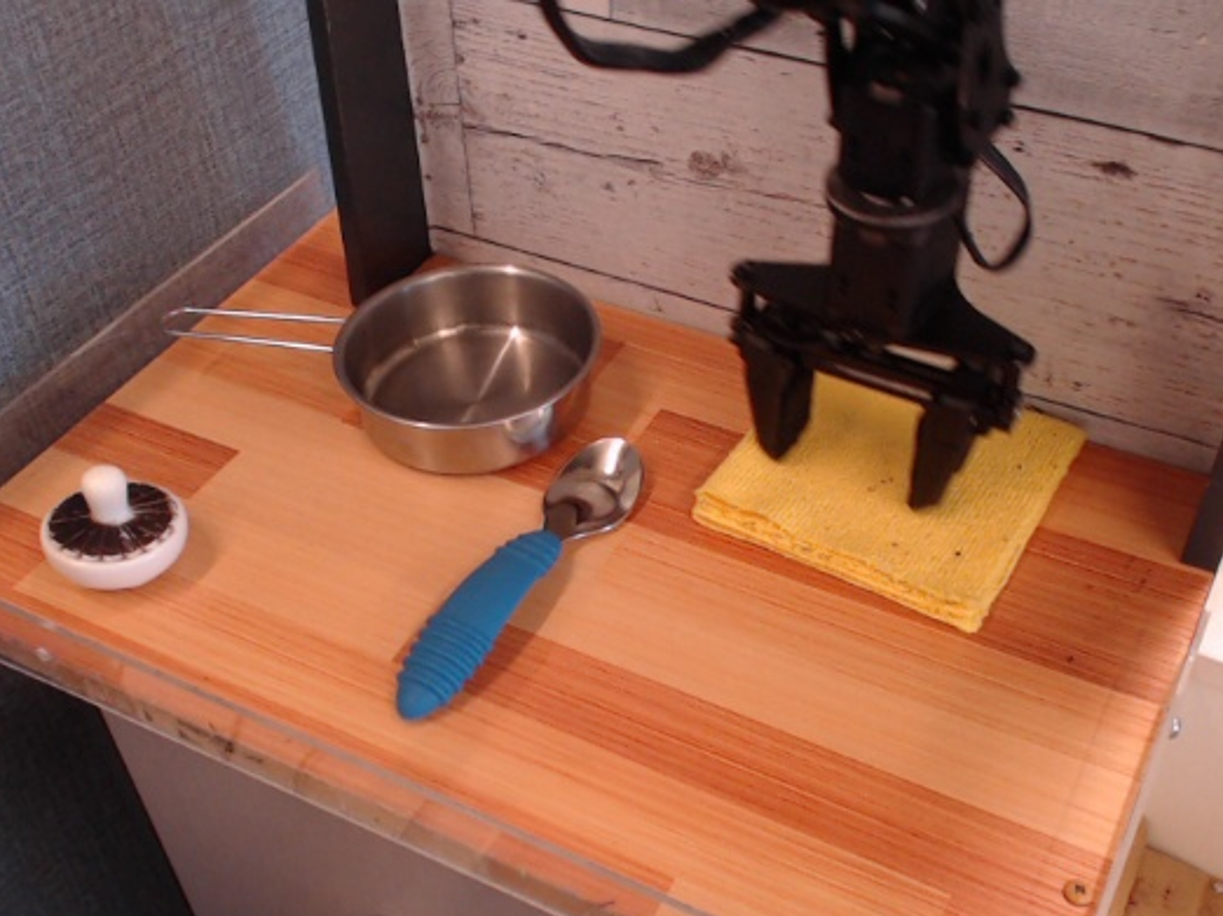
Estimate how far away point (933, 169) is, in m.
0.404
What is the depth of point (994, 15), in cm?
37.2
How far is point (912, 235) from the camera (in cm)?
41.2
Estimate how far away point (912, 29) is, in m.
0.338
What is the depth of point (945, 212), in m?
0.413
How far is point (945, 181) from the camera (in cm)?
41.7
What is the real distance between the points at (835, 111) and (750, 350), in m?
0.089
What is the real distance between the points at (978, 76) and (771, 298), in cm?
10.6
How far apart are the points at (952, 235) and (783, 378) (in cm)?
7.2
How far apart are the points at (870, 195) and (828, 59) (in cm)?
4.1
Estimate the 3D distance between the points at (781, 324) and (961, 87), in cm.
11.3
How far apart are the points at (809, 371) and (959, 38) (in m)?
0.154
